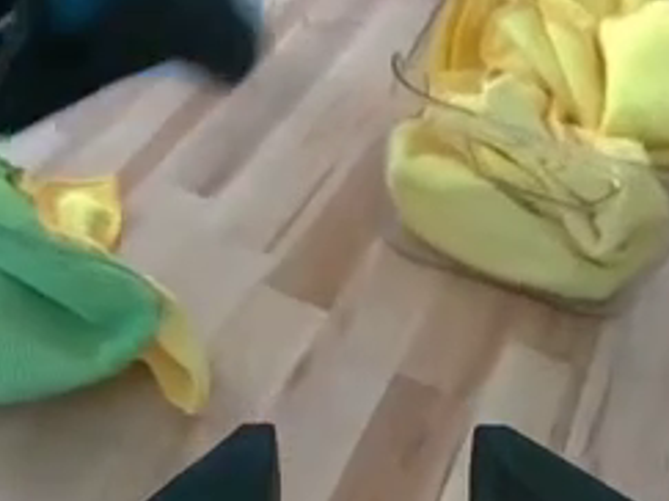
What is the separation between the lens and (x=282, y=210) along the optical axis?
51.0 cm

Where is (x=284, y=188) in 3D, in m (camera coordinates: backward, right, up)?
(-0.525, -0.029, 0.035)

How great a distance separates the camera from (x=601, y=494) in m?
0.09

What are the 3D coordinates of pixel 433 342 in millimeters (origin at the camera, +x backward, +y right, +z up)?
(-454, 50, -47)

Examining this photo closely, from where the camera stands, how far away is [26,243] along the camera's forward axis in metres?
0.36

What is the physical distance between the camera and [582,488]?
0.282 ft

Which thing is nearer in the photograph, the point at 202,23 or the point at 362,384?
the point at 202,23

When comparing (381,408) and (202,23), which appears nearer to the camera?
(202,23)

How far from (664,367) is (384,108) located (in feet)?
0.81

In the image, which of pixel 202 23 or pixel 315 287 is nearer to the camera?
pixel 202 23

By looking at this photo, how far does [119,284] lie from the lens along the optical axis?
367 millimetres

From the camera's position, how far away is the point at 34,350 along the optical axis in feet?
1.17

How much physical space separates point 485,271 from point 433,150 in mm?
73

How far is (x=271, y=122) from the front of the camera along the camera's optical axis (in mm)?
570

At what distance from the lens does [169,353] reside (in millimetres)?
388

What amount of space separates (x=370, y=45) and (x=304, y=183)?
0.17 metres

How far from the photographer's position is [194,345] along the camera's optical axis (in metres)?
0.40

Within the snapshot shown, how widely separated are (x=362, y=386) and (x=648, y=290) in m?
0.18

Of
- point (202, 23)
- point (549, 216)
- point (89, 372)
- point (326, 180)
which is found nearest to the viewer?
point (202, 23)

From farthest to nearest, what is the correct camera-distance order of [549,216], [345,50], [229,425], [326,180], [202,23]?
[345,50] → [326,180] → [549,216] → [229,425] → [202,23]

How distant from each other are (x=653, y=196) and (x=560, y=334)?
86 mm

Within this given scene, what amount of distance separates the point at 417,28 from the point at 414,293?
0.27 m

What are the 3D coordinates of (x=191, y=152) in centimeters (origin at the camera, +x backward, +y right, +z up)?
(-53.6, -8.6, 5.7)
